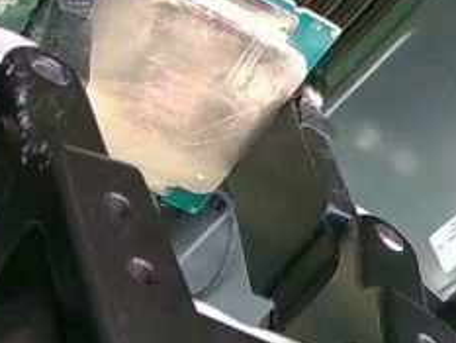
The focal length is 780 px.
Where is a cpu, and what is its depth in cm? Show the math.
Pixel: (186, 83)
Edges: (92, 6), (266, 122)
Apparent span = sqrt((266 - 92)^2 + (122 - 6)^2) = 209 px
Real span ≈ 4.1 cm
Distance from the camera = focal length * real span / apparent span = 780 * 4.1 / 209 = 15.3 cm
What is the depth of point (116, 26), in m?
0.14
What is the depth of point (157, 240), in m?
0.09
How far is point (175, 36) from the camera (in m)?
0.14
